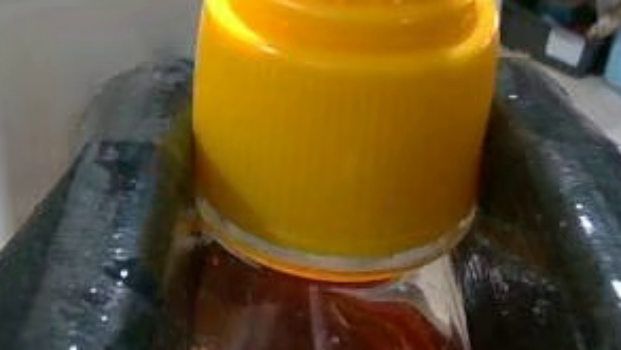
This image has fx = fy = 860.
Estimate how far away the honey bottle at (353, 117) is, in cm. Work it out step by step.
Real size ≈ 2.7 cm
Edge pixels: (193, 110), (486, 123)
Apparent size = √((486 − 193)² + (123 − 110)²) = 293 px
Distance from the camera = focal length × real size ÷ apparent size = 860 × 2.7 ÷ 293 = 7.9 cm
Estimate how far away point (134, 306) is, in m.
0.059
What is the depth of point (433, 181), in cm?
7.5
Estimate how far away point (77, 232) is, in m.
0.065
